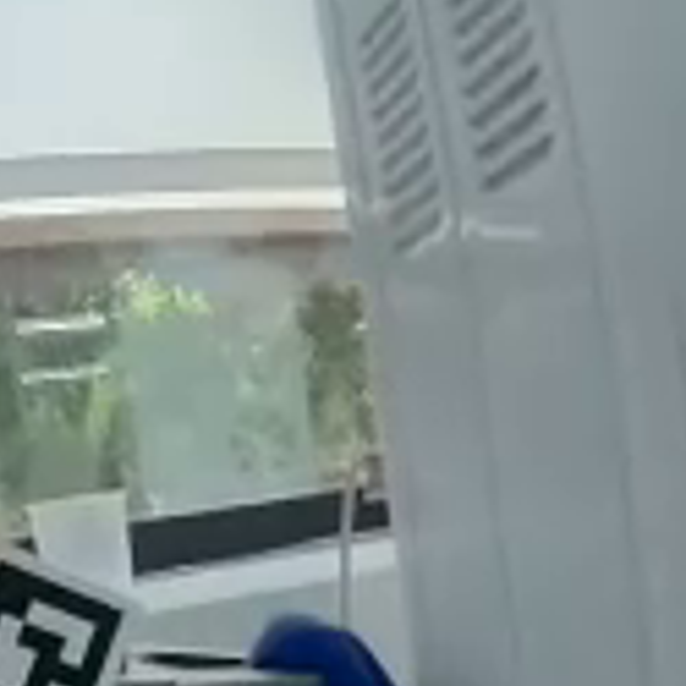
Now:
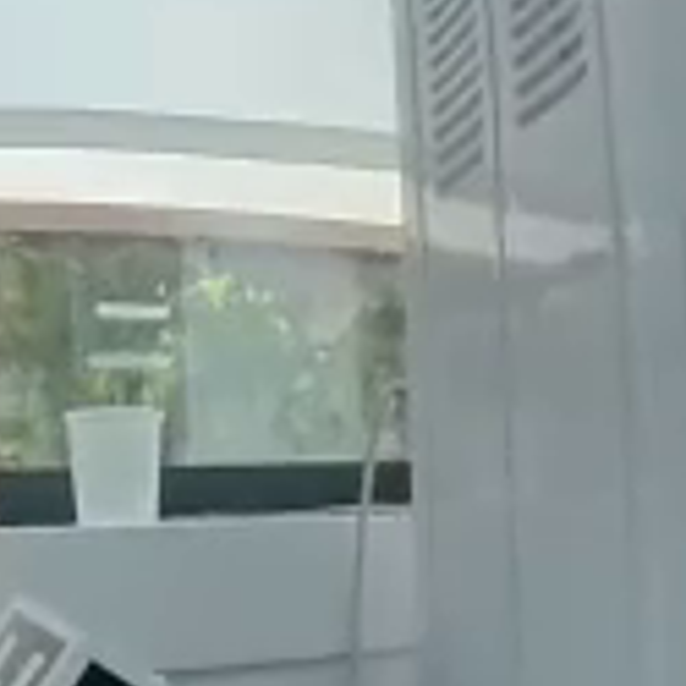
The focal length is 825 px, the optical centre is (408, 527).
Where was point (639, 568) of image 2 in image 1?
[649, 650]
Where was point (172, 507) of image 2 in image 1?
[144, 565]
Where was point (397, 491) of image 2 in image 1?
[376, 522]
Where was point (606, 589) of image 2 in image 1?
[615, 669]
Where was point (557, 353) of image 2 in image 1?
[542, 428]
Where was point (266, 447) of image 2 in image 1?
[226, 475]
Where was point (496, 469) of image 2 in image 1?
[485, 538]
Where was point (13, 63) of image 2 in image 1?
out of view
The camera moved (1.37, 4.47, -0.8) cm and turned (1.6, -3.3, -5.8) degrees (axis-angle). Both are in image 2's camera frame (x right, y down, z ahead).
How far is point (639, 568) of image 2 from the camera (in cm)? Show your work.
Match in image 1: (649, 650)
Lens distortion: small
Corrected for the turn = (649, 650) rotated by (-1.6, 3.3, 5.8) degrees = (688, 703)
Parallax in y = 703 - 568 = 135 px
Pixels from centre = 703 - 527 = 176 px
Depth = (focal length * move down - pixels from centre * move ahead) / parallax = (825 * 4.47 - 176 * (-0.8)) / 135 = (3687.75 - (-140.8)) / 135 = 3828.55 / 135 = 28.4 cm
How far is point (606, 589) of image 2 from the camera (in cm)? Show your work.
Match in image 1: (615, 669)
Lens distortion: small
Corrected for the turn = (615, 669) rotated by (-1.6, 3.3, 5.8) degrees = (651, 718)
Parallax in y = 718 - 589 = 129 px
Pixels from centre = 718 - 527 = 191 px
Depth = (focal length * move down - pixels from centre * move ahead) / parallax = (825 * 4.47 - 191 * (-0.8)) / 129 = (3687.75 - (-152.8)) / 129 = 3840.55 / 129 = 29.8 cm
